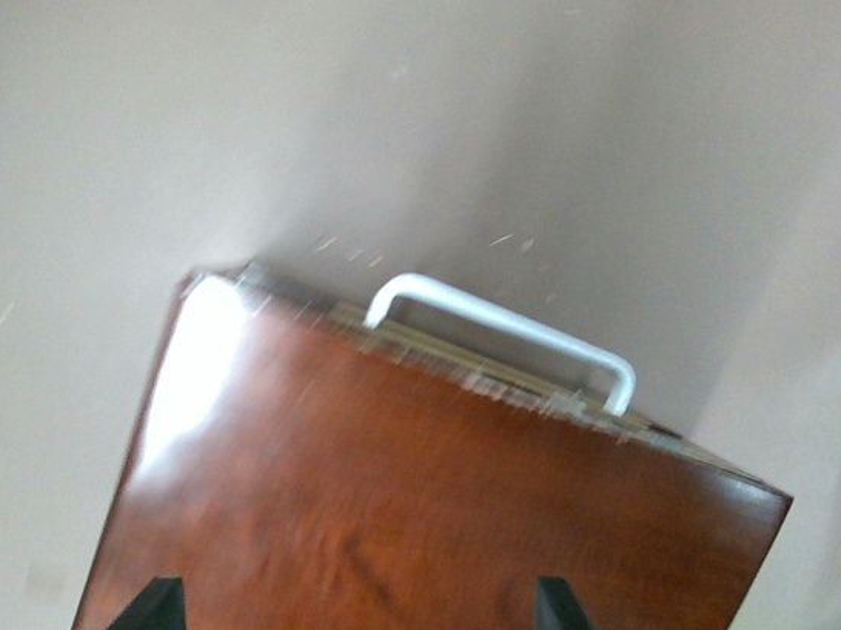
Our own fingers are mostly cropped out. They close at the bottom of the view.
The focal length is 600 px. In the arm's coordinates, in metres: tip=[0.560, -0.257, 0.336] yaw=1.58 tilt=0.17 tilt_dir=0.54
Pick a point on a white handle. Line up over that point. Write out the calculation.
White handle: at (413, 285)
Going straight down, the gripper lands at: (350, 441)
Offset right in the picture ≈ 0.039 m
Offset up in the picture ≈ 0.069 m
Picture right, in the arm's axes = (cos(yaw), sin(yaw)) = (cos(1.58), sin(1.58)) = (-0.009, 1.000)
Picture up, in the arm's axes = (-sin(yaw), cos(yaw)) = (-1.000, -0.009)
Move = offset right × picture right + offset up × picture up = 0.039 × (-0.009, 1.000) + 0.069 × (-1.000, -0.009) = (-0.069, 0.038) m
Target = tip + move = (0.560, -0.257) + (-0.069, 0.038) = (0.491, -0.219) m
Distance to move = √((-0.069)² + 0.038²) = 0.079 m
Lined up to begin with (within 0.02 m)? 0.079 ≥ 0.02, so no
